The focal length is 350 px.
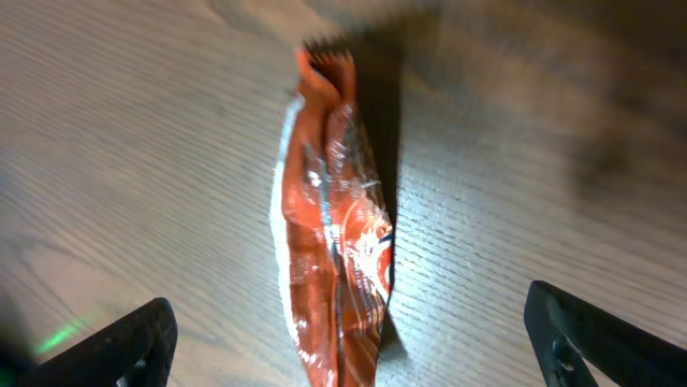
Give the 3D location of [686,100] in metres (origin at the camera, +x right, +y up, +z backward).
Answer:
(0.097, 0.026, -0.097)

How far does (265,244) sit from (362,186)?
0.07 metres

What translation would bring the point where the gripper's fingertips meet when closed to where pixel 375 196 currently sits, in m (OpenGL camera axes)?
(0.013, 0.033, -0.035)

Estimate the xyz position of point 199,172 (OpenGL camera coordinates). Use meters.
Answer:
(-0.071, 0.010, -0.176)

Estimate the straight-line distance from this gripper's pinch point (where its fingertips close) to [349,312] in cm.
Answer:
5.1

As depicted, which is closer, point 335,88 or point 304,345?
point 335,88

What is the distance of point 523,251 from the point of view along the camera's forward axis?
5.05 inches

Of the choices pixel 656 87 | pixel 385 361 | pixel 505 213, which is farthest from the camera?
pixel 385 361

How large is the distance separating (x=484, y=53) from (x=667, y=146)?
60 millimetres

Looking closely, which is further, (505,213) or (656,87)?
(505,213)

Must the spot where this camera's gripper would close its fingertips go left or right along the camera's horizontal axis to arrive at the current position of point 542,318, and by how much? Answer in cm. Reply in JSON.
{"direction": "right", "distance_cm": 4.8}

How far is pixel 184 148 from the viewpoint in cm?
17.4

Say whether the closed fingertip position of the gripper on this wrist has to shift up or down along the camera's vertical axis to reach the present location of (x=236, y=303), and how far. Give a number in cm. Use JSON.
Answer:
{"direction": "down", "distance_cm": 2.9}

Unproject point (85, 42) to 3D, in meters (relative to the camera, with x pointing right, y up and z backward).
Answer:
(-0.129, 0.076, -0.174)

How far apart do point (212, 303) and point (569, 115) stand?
20.0cm

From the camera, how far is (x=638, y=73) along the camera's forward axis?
0.10 m

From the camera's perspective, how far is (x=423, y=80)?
0.398ft

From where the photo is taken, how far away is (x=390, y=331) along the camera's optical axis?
0.538 feet

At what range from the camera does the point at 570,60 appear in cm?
10.4

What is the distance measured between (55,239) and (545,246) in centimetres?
30.9

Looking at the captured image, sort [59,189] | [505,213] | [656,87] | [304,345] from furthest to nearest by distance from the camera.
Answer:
[59,189] → [304,345] → [505,213] → [656,87]

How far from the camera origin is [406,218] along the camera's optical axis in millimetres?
142

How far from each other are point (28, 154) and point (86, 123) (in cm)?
7.0

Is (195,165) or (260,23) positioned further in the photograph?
(195,165)

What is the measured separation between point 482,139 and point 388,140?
0.110 ft

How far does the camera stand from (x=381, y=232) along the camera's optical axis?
0.453ft

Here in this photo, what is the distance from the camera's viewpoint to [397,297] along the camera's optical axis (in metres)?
0.16
